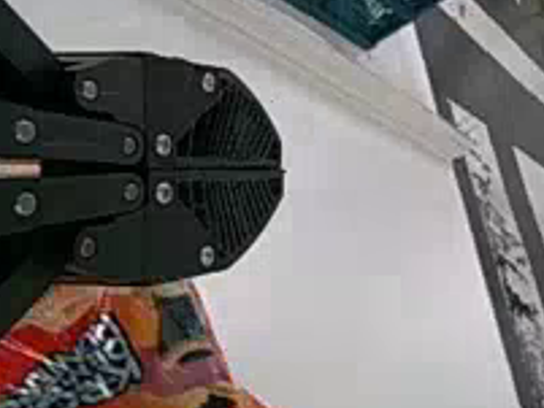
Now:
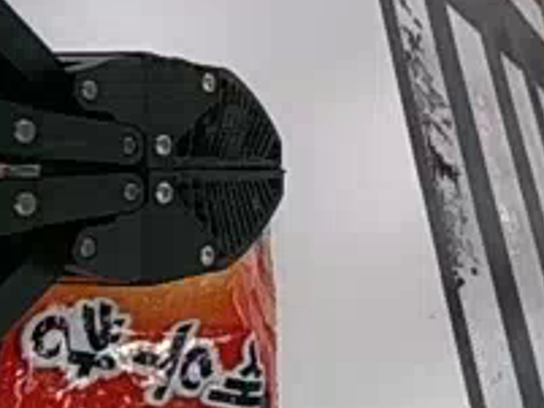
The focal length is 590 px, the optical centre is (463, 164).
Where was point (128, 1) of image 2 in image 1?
[295, 280]
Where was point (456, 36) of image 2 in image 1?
[523, 175]
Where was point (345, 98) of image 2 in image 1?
[444, 311]
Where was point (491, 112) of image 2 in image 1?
out of view
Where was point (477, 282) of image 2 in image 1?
out of view
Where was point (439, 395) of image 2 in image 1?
out of view
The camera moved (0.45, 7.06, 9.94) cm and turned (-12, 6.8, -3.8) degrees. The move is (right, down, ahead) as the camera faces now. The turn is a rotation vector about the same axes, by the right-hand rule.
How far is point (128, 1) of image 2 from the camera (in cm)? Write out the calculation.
Match in image 1: (295, 280)
Lens distortion: small
Corrected for the turn = (295, 280) rotated by (12, -6.8, 3.8) degrees = (216, 143)
Parallax in y = 143 - 1 = 142 px
Pixels from centre = 143 - 164 = -21 px
Depth = (focal length · move down - pixels from centre · move ahead) / parallax = (590 · 7.06 - (-21) · 9.94) / 142 = (4165.4 - (-208.74)) / 142 = 4374.14 / 142 = 30.8 cm
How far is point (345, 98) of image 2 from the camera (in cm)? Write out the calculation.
Match in image 1: (444, 311)
Lens distortion: small
Corrected for the turn = (444, 311) rotated by (12, -6.8, 3.8) degrees = (369, 182)
Parallax in y = 182 - 98 = 84 px
Pixels from centre = 182 - 164 = 18 px
Depth = (focal length · move down - pixels from centre · move ahead) / parallax = (590 · 7.06 - 18 · 9.94) / 84 = (4165.4 - 178.92) / 84 = 3986.48 / 84 = 47.5 cm
